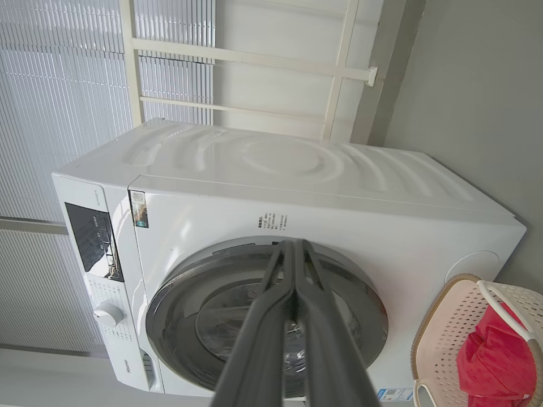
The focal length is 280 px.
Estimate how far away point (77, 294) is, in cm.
163.6
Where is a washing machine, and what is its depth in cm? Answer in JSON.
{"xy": [188, 195], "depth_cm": 42.3}
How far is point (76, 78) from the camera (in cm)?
113.7
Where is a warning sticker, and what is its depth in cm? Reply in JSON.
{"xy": [274, 221], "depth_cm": 44.1}
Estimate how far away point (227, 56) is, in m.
1.02
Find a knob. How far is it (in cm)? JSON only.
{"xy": [108, 314], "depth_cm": 54.4}
